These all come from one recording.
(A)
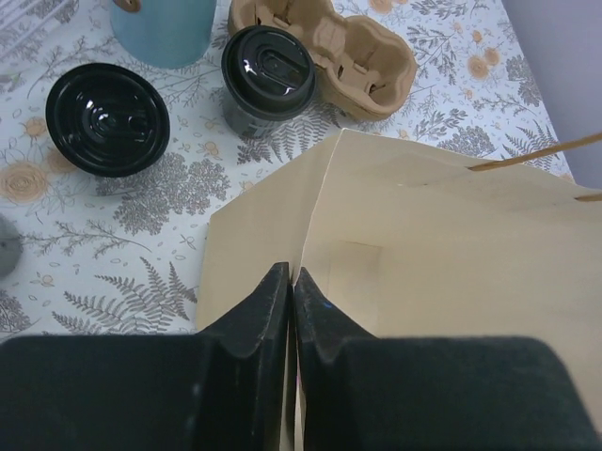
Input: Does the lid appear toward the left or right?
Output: Left.
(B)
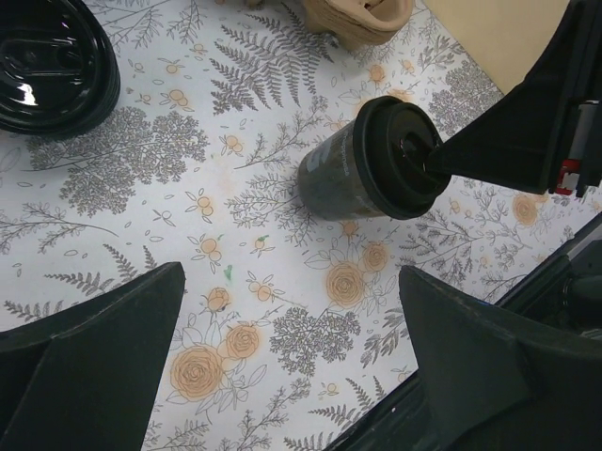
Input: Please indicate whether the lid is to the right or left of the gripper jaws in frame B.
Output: Right.
